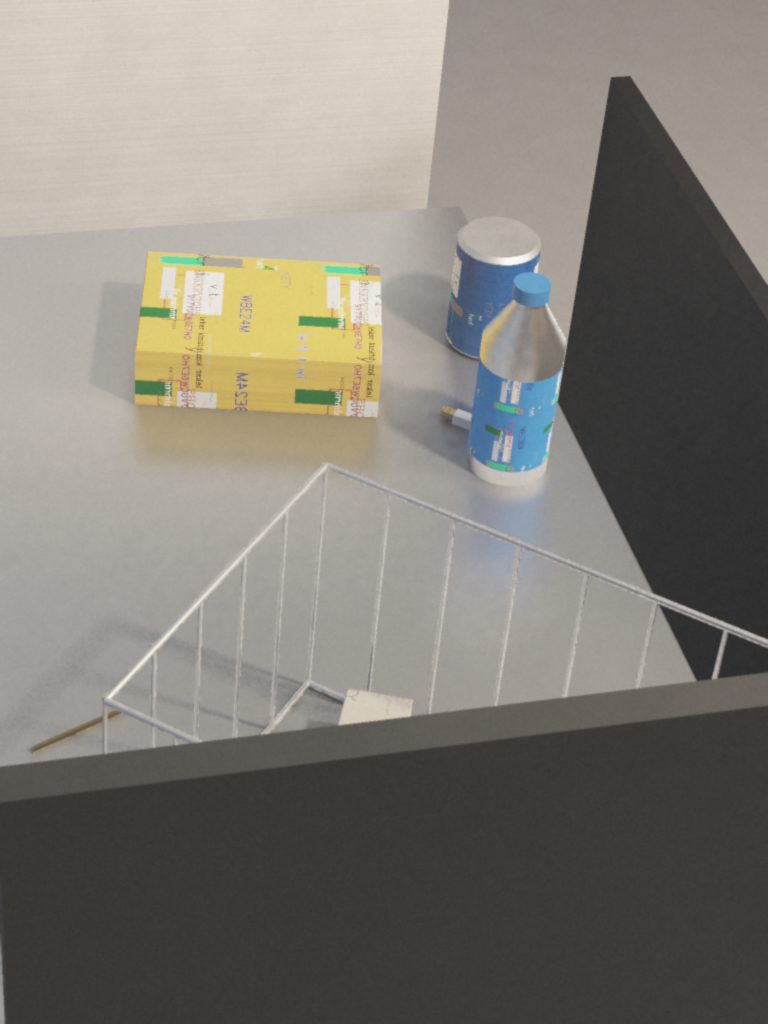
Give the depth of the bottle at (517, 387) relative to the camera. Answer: About 1.77m.
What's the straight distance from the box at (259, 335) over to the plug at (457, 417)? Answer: About 0.18m.
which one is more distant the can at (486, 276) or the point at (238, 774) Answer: The can at (486, 276).
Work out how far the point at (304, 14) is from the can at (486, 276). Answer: About 0.40m.
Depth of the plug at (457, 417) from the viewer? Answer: About 1.89m.
